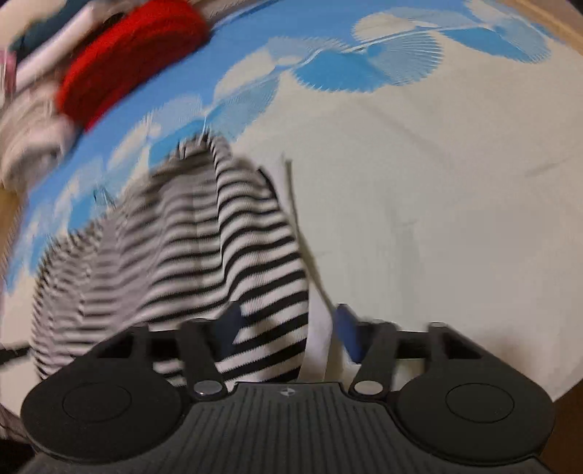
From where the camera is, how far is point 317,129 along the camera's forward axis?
297 mm

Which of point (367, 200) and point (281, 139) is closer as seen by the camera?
point (367, 200)

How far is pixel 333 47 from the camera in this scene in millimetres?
379

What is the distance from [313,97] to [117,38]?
0.70 metres

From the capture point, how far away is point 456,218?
19.7cm

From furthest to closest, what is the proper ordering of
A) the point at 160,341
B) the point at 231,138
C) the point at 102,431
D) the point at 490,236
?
the point at 231,138 → the point at 490,236 → the point at 160,341 → the point at 102,431

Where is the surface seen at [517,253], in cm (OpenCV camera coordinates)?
(18.7, 0.7, 16.4)

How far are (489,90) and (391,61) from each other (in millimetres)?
150

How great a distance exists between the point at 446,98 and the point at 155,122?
54.4 centimetres

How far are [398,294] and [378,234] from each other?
54mm

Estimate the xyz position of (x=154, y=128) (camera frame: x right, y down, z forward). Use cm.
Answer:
(-28.0, -24.3, 48.5)

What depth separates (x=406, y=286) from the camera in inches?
7.59

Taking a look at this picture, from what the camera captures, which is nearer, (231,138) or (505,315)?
(505,315)

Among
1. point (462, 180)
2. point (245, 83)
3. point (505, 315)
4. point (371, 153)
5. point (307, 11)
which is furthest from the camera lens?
point (307, 11)

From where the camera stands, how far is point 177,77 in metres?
0.59

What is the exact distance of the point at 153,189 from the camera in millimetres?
249

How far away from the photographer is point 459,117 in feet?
0.77

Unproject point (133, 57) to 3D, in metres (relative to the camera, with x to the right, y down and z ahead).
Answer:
(-0.474, -0.574, 0.588)

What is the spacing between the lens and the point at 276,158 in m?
0.30

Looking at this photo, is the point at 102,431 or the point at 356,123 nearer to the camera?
the point at 102,431

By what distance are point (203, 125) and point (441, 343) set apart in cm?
43.8

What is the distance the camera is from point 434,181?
8.61 inches

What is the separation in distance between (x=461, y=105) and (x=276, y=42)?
16.54 inches
